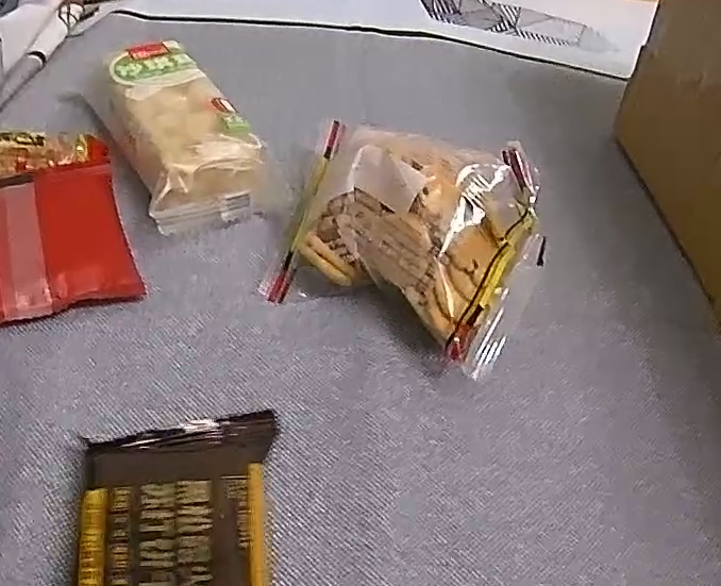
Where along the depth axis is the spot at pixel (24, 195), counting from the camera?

Close to 0.279 metres.

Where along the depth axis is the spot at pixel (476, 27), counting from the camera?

Close to 0.472 metres.

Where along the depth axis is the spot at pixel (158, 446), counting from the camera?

Close to 0.178 metres.

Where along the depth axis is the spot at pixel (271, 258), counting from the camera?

Close to 0.279 metres.

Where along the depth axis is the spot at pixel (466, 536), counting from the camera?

Close to 0.206 metres.

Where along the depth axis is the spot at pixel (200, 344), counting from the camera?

Close to 0.244 metres.

